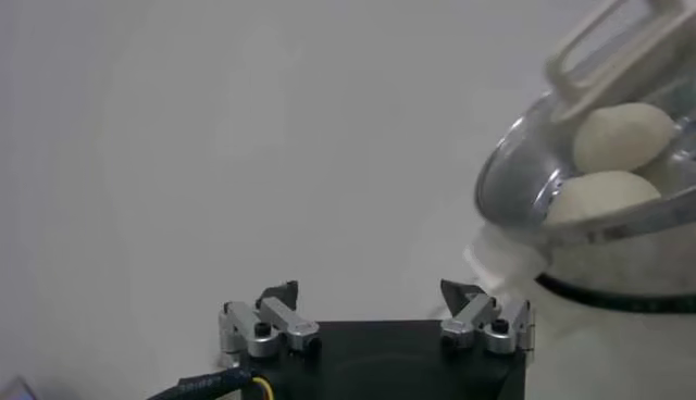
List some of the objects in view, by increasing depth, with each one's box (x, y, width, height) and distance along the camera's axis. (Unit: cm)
- metal bowl: [475, 49, 221, 247], 18.1 cm
- white egg: [545, 171, 115, 54], 25.9 cm
- white egg: [573, 103, 102, 70], 29.9 cm

